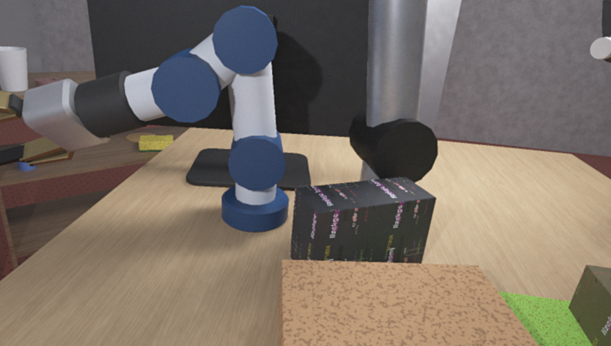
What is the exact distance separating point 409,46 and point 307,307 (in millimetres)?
342

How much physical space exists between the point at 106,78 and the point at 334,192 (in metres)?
0.30

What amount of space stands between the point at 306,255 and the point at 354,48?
0.39 m

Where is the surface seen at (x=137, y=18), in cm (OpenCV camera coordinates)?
(-27.3, -25.1, 65.9)

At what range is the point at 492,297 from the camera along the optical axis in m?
0.39

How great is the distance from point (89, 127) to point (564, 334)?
0.58 m

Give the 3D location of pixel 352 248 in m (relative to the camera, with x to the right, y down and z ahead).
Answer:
(0.055, 0.088, 0.474)

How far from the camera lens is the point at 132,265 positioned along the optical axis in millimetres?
483

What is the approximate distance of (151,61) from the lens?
0.69 metres

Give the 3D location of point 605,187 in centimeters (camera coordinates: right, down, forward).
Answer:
(62.3, 2.9, 84.5)

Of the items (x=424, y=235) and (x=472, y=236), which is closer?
(x=424, y=235)

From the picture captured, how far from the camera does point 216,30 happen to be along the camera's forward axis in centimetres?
46.7

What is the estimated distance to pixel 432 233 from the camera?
0.61 m

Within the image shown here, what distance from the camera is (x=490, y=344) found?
1.081ft

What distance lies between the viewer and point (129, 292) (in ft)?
1.44

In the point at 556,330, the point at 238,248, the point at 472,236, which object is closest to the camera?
the point at 556,330

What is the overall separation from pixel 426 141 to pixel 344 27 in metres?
0.26

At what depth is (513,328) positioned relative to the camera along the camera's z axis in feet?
1.14

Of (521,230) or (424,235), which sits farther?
(521,230)

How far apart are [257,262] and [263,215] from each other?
75 mm

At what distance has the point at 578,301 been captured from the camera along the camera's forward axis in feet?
1.49

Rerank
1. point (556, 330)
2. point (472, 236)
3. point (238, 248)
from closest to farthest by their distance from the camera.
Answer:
point (556, 330) → point (238, 248) → point (472, 236)

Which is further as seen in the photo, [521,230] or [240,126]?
[521,230]
